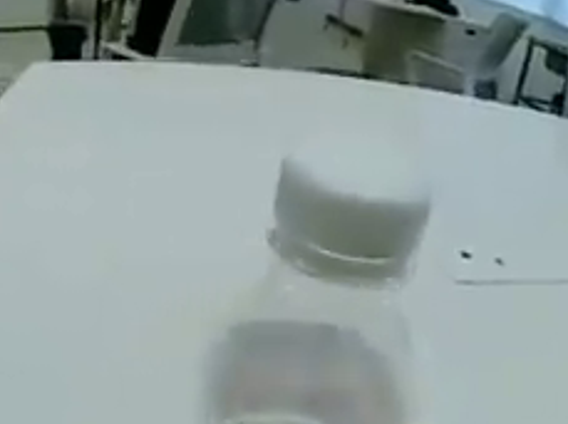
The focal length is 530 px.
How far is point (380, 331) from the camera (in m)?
0.116
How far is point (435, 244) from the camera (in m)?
0.438
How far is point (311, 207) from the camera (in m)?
0.097
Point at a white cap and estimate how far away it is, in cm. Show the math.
Pixel: (353, 192)
Edge pixels: (275, 196), (428, 216)
Span in pixels = √((428 - 275)² + (216 - 196)²) = 154 px
Physical span ≈ 3.0 cm
Distance from the camera = focal length · physical span / span in pixels = 530 · 3.0 / 154 = 10.3 cm
